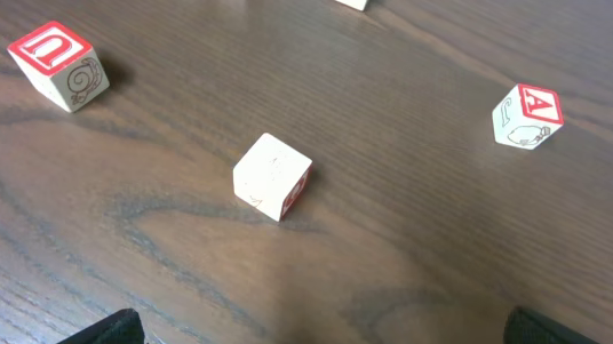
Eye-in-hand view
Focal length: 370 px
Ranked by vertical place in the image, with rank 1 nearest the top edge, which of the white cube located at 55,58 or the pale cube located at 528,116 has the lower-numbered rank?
the white cube
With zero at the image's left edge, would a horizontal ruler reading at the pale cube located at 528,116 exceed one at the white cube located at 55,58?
yes
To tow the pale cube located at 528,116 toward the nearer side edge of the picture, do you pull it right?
yes
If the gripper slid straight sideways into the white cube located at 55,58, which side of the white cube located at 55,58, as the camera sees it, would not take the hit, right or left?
left
